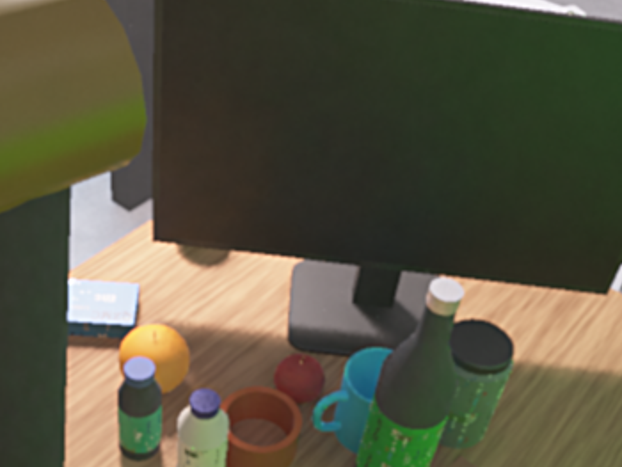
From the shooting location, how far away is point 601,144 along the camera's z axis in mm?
1014

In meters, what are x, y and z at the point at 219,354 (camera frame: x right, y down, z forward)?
(-0.113, 0.149, 1.107)

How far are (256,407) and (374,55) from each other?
0.41 m

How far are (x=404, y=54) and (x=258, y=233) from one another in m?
0.29

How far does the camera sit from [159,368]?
99.9cm

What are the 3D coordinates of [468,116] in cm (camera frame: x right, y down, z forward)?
(17.1, -12.7, 99.6)

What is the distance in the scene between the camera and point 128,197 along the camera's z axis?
232.5cm

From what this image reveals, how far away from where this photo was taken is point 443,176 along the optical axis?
1048 millimetres

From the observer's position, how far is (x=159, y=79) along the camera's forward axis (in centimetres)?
98.0

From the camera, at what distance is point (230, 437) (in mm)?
952

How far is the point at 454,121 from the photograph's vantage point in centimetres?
100.1

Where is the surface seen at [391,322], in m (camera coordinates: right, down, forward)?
(0.106, 0.116, 1.175)

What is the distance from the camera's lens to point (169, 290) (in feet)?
3.88

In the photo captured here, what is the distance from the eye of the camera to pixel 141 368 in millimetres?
908
